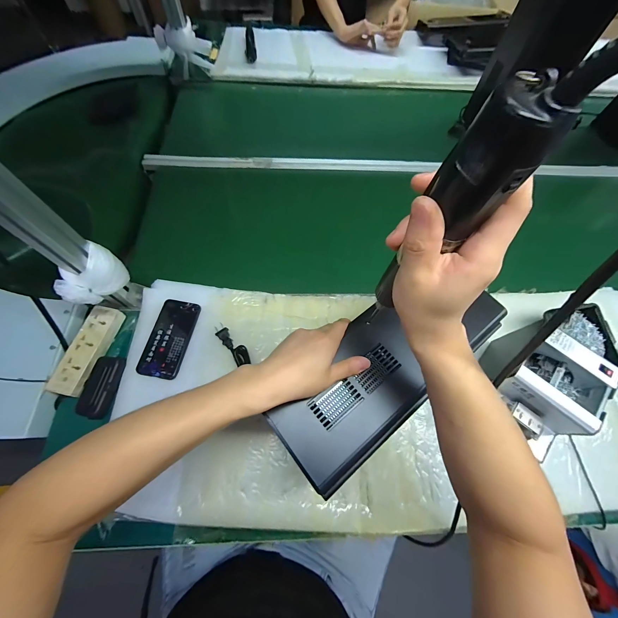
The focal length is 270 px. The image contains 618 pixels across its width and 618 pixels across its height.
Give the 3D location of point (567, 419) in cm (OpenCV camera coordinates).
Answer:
(38.3, 16.4, 40.2)

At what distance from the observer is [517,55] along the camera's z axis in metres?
0.743

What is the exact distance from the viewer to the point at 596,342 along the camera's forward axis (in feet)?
1.756

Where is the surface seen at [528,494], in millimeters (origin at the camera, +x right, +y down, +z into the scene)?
(191, 161, 235)

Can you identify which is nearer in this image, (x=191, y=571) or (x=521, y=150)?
(x=521, y=150)

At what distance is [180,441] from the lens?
25.7cm

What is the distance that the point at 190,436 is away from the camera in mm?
260

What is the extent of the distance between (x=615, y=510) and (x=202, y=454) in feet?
2.358

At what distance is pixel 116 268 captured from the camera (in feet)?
1.568

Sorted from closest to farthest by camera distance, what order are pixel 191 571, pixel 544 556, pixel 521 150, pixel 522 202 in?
pixel 521 150, pixel 522 202, pixel 544 556, pixel 191 571

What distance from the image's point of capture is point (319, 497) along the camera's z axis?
17.69 inches

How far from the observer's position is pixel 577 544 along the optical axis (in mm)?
709

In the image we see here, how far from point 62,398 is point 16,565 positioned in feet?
1.244

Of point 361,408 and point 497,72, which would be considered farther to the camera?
point 497,72

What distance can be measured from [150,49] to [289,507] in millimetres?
1556

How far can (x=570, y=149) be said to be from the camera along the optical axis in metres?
1.073

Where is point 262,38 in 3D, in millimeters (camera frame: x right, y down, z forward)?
(-177, -1042, 1044)

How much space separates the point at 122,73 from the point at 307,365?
4.678 feet

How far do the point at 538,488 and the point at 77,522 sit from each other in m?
0.403

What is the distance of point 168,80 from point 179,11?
8.30 inches

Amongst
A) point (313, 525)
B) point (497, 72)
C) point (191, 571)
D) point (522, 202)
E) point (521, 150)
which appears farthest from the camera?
point (497, 72)

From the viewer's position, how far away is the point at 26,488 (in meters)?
0.231

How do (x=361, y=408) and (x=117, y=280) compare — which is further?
(x=117, y=280)
